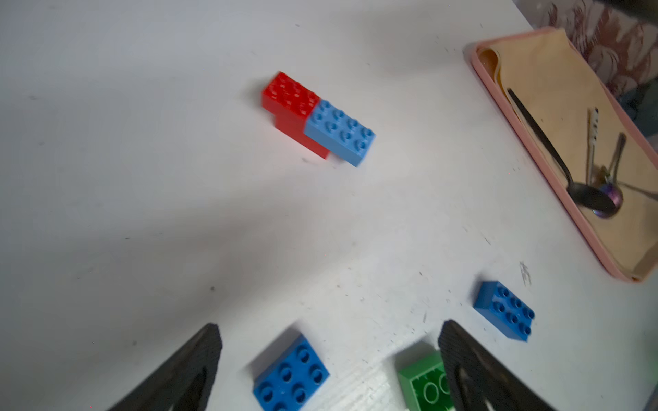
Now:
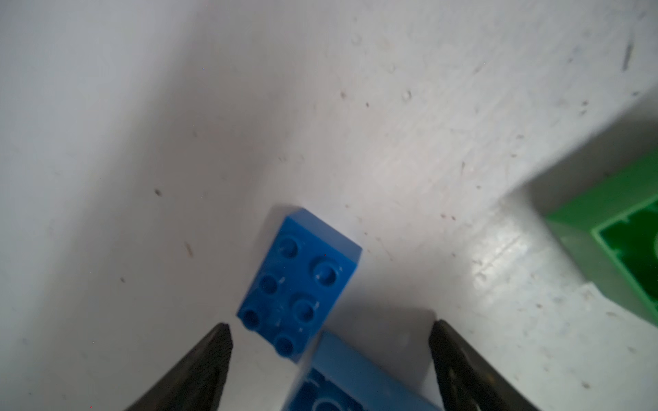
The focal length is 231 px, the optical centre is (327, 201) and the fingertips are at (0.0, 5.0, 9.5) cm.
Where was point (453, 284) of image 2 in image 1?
[358, 399]
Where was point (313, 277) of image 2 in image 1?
[311, 375]
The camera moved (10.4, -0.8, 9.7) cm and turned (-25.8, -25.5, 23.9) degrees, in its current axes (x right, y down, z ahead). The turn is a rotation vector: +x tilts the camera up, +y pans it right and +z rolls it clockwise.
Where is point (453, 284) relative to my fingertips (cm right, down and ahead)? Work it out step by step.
Match in image 1: (358, 399)
Lens distortion: small
Without the rotation = (358, 399) rotated by (25.8, 25.5, -23.9) degrees = (516, 239)
Shift in x = 516 - 453 = 63 px
Pixels from centre = 516 - 327 = 189 px
Depth = (focal length * move right - pixels from centre * move ahead) / shift = (231 * 10.4 - 189 * 9.7) / 63 = (2402.4 - 1833.3) / 63 = 569.1 / 63 = 9.0 cm
Right of the camera: about 4.9 cm
Down from the camera: about 3.1 cm
Offset = (right, down, depth) - fingertips = (4.9, 3.1, 9.0) - (0.0, 5.0, 9.5) = (4.9, -1.9, -0.5) cm
Would closing now pinch that exact spot? no
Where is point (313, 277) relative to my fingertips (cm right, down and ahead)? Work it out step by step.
Match in image 1: (311, 375)
Lens distortion: small
Without the rotation = (311, 375) rotated by (25.8, 25.5, -23.9) degrees = (458, 231)
Shift in x = 458 - 313 = 145 px
Pixels from centre = 458 - 327 = 131 px
Depth = (focal length * move right - pixels from centre * move ahead) / shift = (231 * 10.4 - 131 * 9.7) / 145 = (2402.4 - 1270.7) / 145 = 1131.7 / 145 = 7.8 cm
Right of the camera: about -0.5 cm
Down from the camera: about 2.4 cm
Offset = (right, down, depth) - fingertips = (-0.5, 2.4, 7.8) - (0.0, 5.0, 9.5) = (-0.5, -2.6, -1.7) cm
Would closing now pinch that exact spot? no
